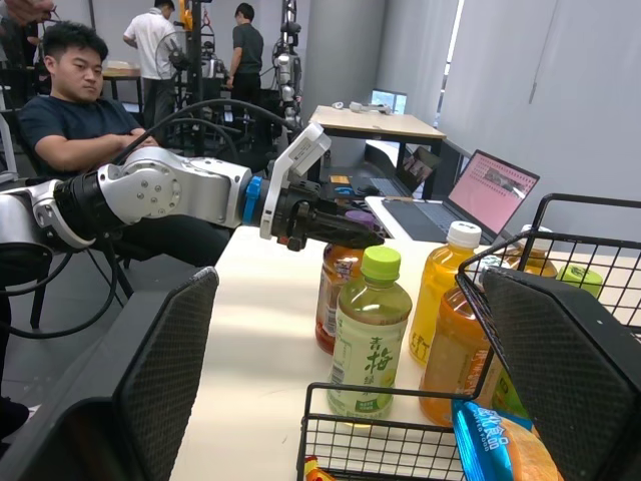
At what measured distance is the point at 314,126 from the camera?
1.149ft

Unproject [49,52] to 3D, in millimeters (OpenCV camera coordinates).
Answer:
(-743, -521, 1059)

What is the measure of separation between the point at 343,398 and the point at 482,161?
1.05 metres

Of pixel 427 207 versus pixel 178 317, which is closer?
pixel 178 317

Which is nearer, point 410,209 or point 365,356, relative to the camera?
point 365,356

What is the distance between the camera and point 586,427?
6.6 cm

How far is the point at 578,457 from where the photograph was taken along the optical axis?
2.69 inches

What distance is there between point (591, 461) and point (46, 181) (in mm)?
447

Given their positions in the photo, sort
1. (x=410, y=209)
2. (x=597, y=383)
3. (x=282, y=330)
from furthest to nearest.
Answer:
1. (x=410, y=209)
2. (x=282, y=330)
3. (x=597, y=383)

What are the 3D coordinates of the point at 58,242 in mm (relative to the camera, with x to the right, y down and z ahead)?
(-241, -1, 356)

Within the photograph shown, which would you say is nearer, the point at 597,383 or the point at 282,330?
the point at 597,383

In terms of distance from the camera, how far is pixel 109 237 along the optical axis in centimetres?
37.3

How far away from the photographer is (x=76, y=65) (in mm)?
1072

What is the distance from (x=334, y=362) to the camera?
35.2 cm

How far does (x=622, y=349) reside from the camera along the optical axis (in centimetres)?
6.3

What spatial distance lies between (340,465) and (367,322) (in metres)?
0.11

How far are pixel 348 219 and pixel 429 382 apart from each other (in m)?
0.17

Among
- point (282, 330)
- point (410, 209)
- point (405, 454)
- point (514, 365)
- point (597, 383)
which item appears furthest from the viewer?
point (410, 209)

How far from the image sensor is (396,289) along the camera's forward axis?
33.4 centimetres

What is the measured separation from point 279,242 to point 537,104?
1.09 m

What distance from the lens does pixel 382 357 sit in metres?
0.33

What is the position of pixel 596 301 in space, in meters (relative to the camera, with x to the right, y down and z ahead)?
(0.053, 0.011, 0.074)

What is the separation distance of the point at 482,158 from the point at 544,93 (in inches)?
9.42
